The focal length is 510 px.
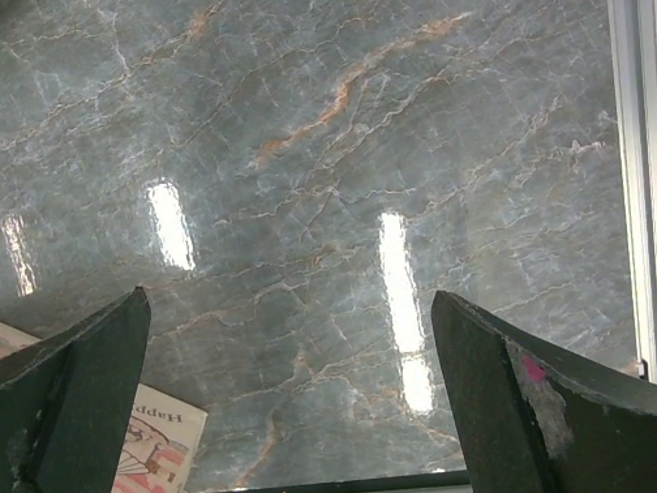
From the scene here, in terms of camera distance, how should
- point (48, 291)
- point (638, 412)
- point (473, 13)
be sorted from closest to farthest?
point (638, 412) < point (473, 13) < point (48, 291)

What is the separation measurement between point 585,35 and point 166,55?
11.18 inches

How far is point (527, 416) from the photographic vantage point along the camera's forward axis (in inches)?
3.69

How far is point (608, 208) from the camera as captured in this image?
14.16 inches

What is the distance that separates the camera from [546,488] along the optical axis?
8.7 cm

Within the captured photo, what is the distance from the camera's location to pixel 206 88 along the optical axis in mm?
357

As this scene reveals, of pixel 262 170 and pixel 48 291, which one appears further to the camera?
pixel 48 291

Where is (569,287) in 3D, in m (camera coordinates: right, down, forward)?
(0.171, 0.029, 0.374)

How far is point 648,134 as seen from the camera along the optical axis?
13.70 inches

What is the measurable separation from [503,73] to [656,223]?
0.147 meters

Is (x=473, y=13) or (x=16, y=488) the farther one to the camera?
(x=473, y=13)

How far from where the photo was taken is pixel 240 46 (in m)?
0.350

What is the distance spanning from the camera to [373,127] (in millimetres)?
357

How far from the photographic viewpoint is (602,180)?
1.167 ft

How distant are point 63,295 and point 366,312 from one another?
245mm

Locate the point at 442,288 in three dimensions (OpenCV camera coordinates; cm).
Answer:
(8.3, 3.1, 37.9)

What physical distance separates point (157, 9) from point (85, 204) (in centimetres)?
15.5

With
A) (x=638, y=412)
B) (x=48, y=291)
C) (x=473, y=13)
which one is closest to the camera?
(x=638, y=412)

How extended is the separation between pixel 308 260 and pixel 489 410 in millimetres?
275

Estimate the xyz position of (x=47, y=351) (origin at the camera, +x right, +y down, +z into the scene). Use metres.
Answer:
(-0.055, 0.020, 0.096)

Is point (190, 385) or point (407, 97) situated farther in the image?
point (190, 385)

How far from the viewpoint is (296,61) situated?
1.148ft

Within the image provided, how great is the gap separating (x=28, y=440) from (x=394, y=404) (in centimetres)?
34.9
